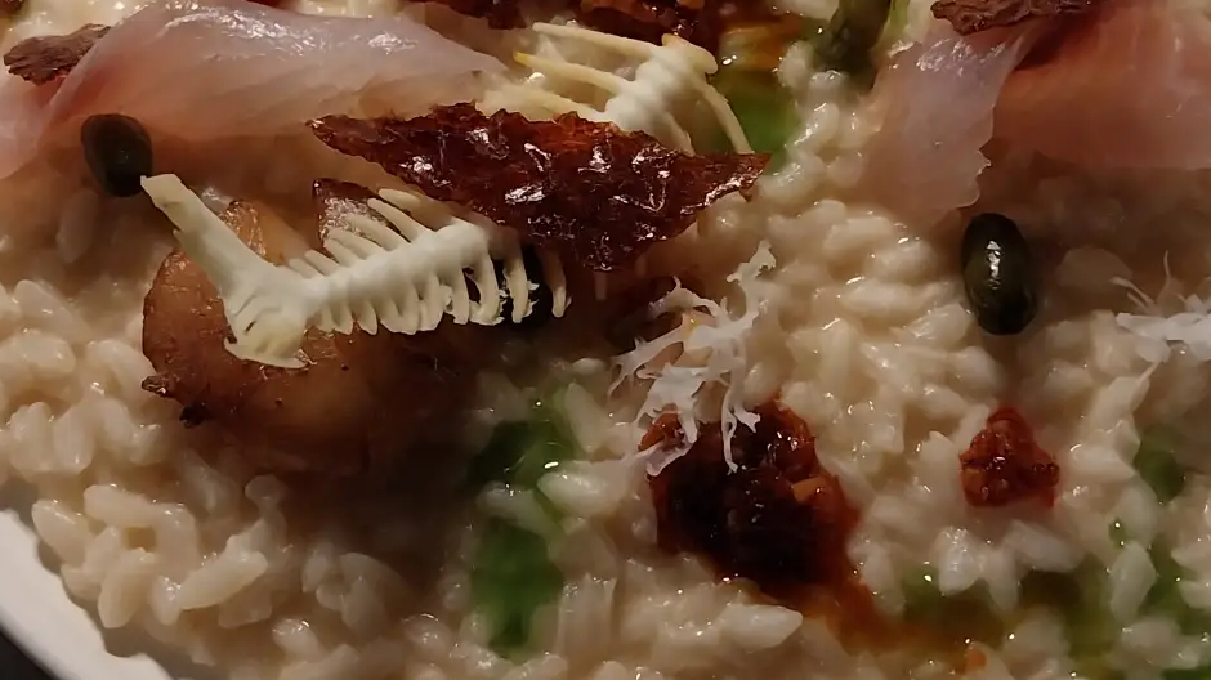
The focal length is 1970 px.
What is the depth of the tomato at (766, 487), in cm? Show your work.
Opposite edges: (655, 510), (855, 510)
Physical size ≈ 2.1 cm
Apparent size = 855 − 655 = 200 px
Distance from the camera = focal length × physical size ÷ apparent size = 1970 × 2.1 ÷ 200 = 20.7 cm
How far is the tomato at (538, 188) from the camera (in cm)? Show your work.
Opposite edges: (312, 125), (693, 220)
Physical size ≈ 4.2 cm
Apparent size = √((693 − 312)² + (220 − 125)²) = 393 px
Distance from the camera = focal length × physical size ÷ apparent size = 1970 × 4.2 ÷ 393 = 21.1 cm
